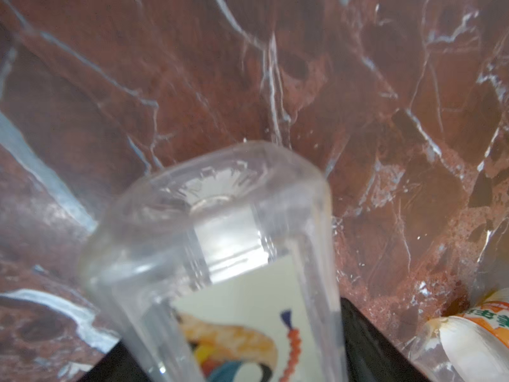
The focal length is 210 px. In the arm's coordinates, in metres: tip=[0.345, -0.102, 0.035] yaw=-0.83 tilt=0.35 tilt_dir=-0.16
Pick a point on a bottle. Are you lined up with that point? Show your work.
Bottle: pixel (496, 343)
Spot straight below the gripper: (237, 276)
Offset right in the picture ≈ 0.170 m
Offset up in the picture ≈ -0.056 m
Picture right, in the arm's axes = (cos(yaw), sin(yaw)) = (cos(-0.83), sin(-0.83)) = (0.675, -0.738)
Picture up, in the arm's axes = (-sin(yaw), cos(yaw)) = (0.738, 0.675)
Move = offset right × picture right + offset up × picture up = 0.170 × (0.675, -0.738) + (-0.056) × (0.738, 0.675) = (0.073, -0.163) m
Goal = tip + move = (0.345, -0.102) + (0.073, -0.163) = (0.418, -0.265) m
Distance to move = √(0.073² + (-0.163)²) = 0.179 m
Lined up (within 0.02 m)? 0.179 ≥ 0.02, so no
